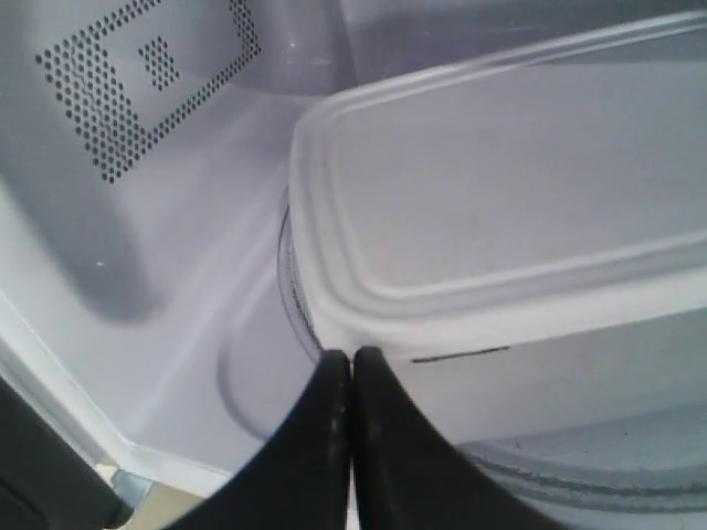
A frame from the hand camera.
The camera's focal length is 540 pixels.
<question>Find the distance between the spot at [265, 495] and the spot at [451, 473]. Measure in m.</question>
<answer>0.024 m.</answer>
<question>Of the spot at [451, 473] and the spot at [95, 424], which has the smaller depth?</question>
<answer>The spot at [451, 473].</answer>
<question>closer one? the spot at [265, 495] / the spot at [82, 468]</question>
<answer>The spot at [265, 495].</answer>
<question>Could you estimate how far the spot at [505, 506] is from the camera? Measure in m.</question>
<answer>0.064 m.</answer>
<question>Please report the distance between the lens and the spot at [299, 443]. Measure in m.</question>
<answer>0.079 m.</answer>
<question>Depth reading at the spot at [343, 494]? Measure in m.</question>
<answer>0.068 m.</answer>
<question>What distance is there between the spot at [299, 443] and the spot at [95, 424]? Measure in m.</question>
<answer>0.142 m.</answer>
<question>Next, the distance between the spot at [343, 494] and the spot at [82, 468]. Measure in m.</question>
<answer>0.164 m.</answer>
